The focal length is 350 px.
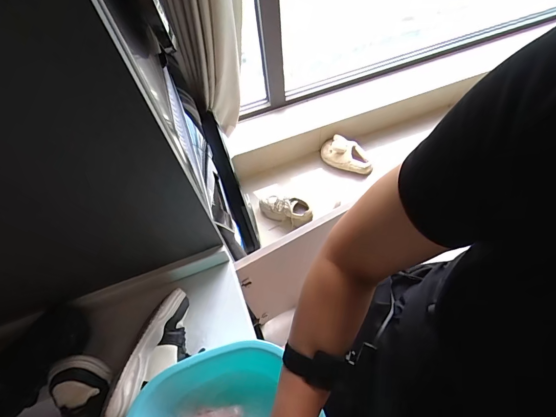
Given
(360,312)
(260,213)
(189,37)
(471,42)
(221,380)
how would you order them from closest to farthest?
(360,312) < (221,380) < (189,37) < (260,213) < (471,42)

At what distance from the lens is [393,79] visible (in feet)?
6.121

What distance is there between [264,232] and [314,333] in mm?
1212

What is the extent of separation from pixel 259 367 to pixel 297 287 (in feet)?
3.037

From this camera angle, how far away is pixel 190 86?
104.3 cm

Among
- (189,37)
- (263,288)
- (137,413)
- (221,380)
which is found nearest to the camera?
(137,413)

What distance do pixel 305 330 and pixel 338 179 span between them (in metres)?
1.403

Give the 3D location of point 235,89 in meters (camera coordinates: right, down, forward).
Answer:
(-0.146, -0.410, 1.201)

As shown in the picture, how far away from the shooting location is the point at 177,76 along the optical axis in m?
1.017

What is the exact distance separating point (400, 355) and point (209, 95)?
0.922m

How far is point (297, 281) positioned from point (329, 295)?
1.110 m

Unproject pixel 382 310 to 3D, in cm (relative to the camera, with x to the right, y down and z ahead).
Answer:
(14.9, 14.6, 49.5)

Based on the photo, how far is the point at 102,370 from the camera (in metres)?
0.571

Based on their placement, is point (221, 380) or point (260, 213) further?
point (260, 213)

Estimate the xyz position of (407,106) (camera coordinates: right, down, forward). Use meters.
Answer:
(0.654, -0.515, 1.750)

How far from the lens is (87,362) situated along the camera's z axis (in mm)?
557

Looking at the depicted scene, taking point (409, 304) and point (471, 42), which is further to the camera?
point (471, 42)

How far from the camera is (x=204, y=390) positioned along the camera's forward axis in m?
0.553

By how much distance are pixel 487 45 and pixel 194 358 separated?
2164mm

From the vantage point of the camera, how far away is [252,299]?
146.3 centimetres

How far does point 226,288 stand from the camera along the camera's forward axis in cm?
68.9

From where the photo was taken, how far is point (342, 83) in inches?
71.09

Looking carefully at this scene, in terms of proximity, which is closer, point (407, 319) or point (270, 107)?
point (407, 319)
